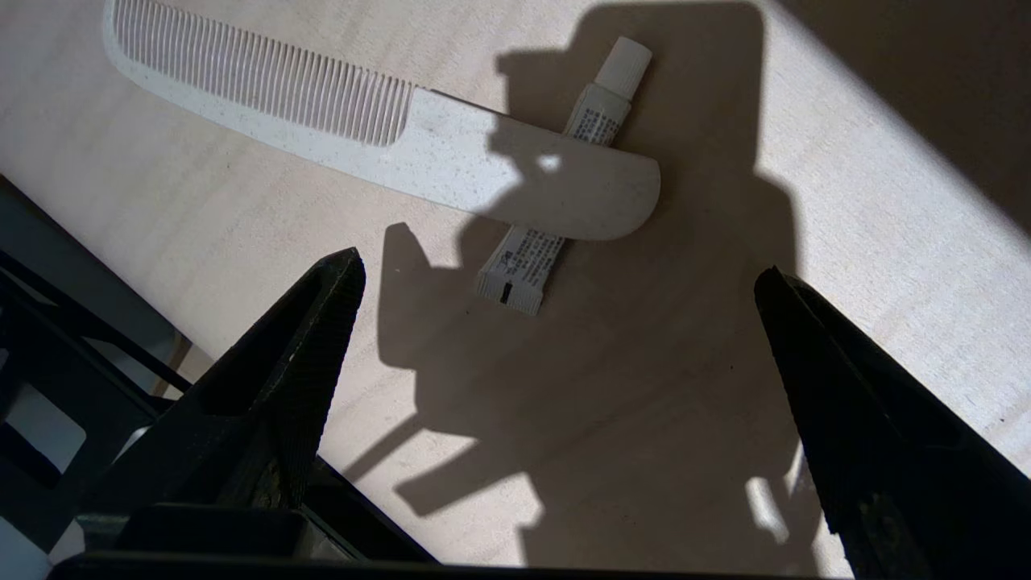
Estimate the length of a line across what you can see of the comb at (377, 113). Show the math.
True span ≈ 2.7 cm
Endpoints: (357, 176), (389, 76)
Apparent span = √((389 - 357)² + (176 - 76)²) = 105 px
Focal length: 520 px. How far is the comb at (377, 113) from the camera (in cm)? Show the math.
Distance from the camera = focal length · true span / apparent span = 520 · 2.7 / 105 = 13.4 cm
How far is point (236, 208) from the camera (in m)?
0.155
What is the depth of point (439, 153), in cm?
13.2
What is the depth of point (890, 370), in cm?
8.2
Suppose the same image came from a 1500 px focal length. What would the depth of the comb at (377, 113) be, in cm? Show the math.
Distance from the camera = focal length · true span / apparent span = 1500 · 2.7 / 105 = 38.6 cm
